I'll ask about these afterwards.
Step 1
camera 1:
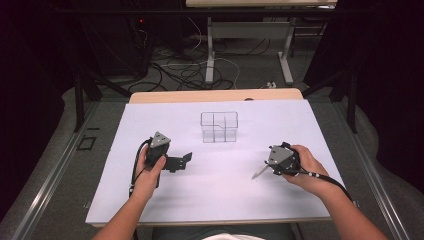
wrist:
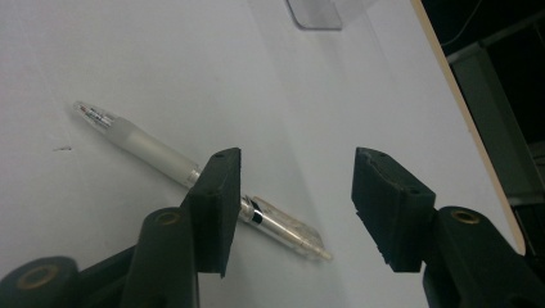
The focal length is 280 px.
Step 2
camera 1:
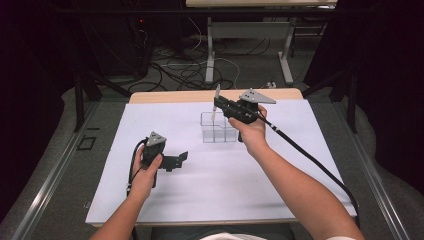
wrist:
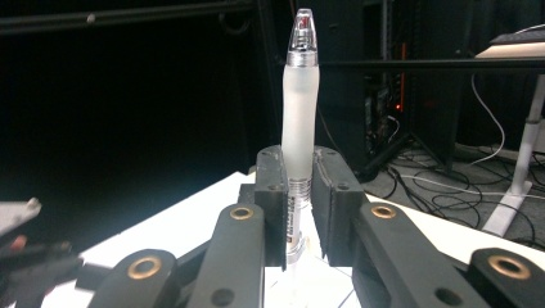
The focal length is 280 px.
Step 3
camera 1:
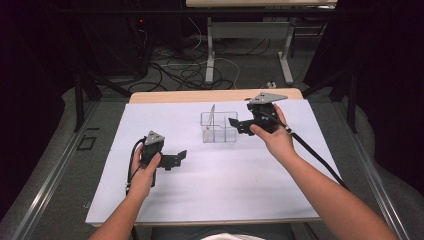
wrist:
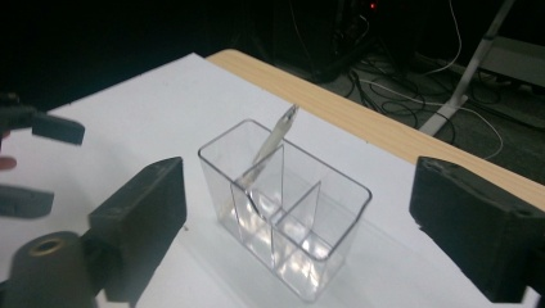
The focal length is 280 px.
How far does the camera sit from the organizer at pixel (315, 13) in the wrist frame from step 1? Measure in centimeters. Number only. 22.7
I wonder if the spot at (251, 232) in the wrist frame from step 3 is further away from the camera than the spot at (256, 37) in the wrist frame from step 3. no
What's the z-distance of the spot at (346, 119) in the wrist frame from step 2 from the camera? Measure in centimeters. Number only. 152.1
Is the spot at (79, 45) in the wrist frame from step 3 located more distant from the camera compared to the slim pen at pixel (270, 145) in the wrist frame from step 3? yes
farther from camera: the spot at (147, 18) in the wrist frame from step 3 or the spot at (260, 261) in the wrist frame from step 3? spot at (147, 18) in the wrist frame from step 3
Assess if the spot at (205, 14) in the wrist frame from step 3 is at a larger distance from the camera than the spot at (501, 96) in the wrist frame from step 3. no
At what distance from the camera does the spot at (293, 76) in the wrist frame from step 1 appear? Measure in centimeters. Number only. 19.6
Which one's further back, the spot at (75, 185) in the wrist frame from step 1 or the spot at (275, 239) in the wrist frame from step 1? spot at (275, 239) in the wrist frame from step 1
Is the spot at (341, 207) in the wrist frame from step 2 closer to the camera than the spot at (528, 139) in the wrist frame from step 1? yes
